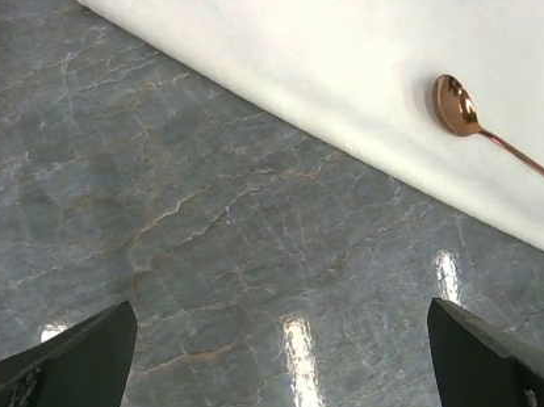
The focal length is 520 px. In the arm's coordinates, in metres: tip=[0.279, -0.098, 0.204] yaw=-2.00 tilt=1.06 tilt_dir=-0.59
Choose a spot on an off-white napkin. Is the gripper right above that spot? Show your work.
Off-white napkin: pixel (335, 38)
Spot straight below the gripper: (204, 325)
Offset right in the image ~ 0.091 m
Offset up in the image ~ 0.210 m
Image right, in the arm's axes = (cos(yaw), sin(yaw)) = (cos(-2.00), sin(-2.00)) = (-0.416, -0.909)
Image up, in the arm's axes = (-sin(yaw), cos(yaw)) = (0.909, -0.416)
Move = offset right * image right + offset up * image up = 0.091 * (-0.416, -0.909) + 0.210 * (0.909, -0.416) = (0.153, -0.170) m
New position = tip + move = (0.279, -0.098) + (0.153, -0.170) = (0.432, -0.268) m
Distance to move = sqrt(0.153**2 + (-0.170)**2) = 0.229 m
Lined up (within 0.02 m)? 0.229 >= 0.02, so no
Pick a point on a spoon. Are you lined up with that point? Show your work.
Spoon: pixel (455, 109)
Spot straight below the gripper: (204, 325)
Offset right in the image ~ 0.179 m
Offset up in the image ~ 0.158 m
Image right, in the arm's axes = (cos(yaw), sin(yaw)) = (cos(-2.00), sin(-2.00)) = (-0.416, -0.909)
Image up, in the arm's axes = (-sin(yaw), cos(yaw)) = (0.909, -0.416)
Move = offset right * image right + offset up * image up = 0.179 * (-0.416, -0.909) + 0.158 * (0.909, -0.416) = (0.069, -0.228) m
New position = tip + move = (0.279, -0.098) + (0.069, -0.228) = (0.348, -0.326) m
Distance to move = sqrt(0.069**2 + (-0.228)**2) = 0.238 m
Lined up (within 0.02 m)? 0.238 >= 0.02, so no
